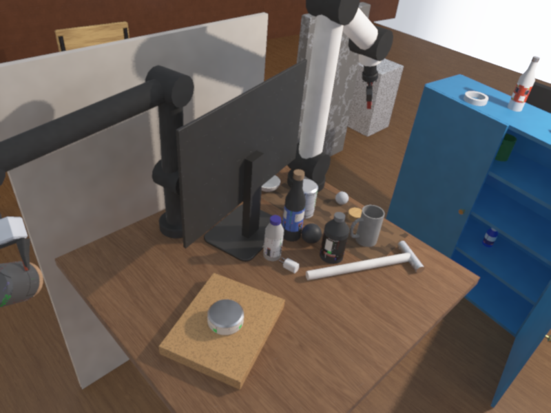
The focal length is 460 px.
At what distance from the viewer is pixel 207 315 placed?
3.549ft

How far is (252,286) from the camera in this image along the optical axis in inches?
48.97

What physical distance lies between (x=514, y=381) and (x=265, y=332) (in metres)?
1.506

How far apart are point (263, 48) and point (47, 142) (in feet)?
2.878

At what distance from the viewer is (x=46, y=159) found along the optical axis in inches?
49.71

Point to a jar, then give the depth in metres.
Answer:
[18, 283], 0.911 metres

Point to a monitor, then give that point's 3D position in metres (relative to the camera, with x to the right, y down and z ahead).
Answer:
(237,162), at (-0.099, -0.113, 1.195)

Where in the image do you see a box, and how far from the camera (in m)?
(220, 349), 1.048 m

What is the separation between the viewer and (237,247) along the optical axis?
1342 millimetres

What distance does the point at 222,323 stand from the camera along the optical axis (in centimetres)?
106.2

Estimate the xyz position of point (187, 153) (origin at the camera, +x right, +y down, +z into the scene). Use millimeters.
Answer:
(-189, -115, 995)

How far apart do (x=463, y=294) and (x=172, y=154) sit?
0.878 metres

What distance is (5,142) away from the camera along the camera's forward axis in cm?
96.6

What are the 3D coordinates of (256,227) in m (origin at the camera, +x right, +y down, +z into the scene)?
(-0.057, 0.063, 1.394)

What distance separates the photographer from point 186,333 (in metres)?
1.074

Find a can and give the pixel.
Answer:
[225,316]

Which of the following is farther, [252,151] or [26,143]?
[252,151]

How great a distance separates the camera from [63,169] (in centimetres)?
131.5

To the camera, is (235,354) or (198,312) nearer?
(235,354)

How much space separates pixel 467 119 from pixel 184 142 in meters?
1.518
